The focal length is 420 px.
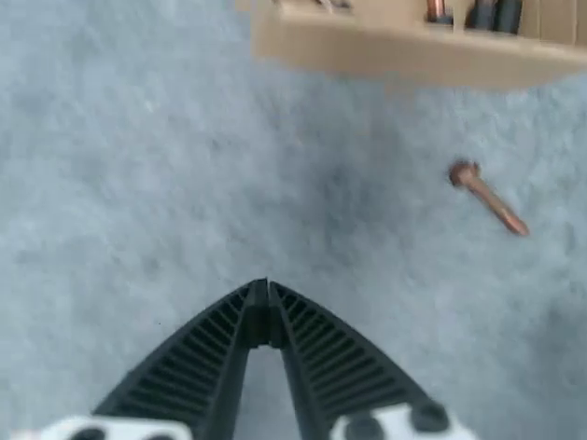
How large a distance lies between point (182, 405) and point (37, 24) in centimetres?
22.7

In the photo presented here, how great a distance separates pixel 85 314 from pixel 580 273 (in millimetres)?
338

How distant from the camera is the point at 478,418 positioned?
29.8cm

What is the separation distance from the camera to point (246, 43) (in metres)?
0.249

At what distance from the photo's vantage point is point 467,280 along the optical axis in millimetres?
291

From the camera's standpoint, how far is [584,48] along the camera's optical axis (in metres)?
0.245

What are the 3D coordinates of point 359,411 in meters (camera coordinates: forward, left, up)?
(0.076, -0.012, -0.034)

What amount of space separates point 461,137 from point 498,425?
0.207 meters

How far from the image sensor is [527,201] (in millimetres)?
301

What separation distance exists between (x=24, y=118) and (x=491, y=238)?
0.295 meters

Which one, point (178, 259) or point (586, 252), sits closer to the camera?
point (178, 259)

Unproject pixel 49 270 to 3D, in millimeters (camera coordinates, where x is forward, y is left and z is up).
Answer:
(224, 129, -27)

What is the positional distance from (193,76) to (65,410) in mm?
197

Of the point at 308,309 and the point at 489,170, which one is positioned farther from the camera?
the point at 489,170

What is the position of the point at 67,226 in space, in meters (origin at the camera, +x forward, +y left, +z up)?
(0.226, 0.120, -0.004)

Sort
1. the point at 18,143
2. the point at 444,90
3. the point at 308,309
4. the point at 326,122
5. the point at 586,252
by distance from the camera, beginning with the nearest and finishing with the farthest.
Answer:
the point at 308,309 → the point at 18,143 → the point at 326,122 → the point at 444,90 → the point at 586,252

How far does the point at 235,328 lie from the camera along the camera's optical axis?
101mm

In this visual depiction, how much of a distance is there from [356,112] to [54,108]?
172 mm

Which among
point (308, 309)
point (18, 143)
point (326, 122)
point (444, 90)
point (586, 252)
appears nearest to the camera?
point (308, 309)

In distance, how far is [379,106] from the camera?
271mm

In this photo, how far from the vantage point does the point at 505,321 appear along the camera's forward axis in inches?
11.81

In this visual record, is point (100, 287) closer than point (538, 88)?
Yes

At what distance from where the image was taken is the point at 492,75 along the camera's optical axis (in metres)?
0.260
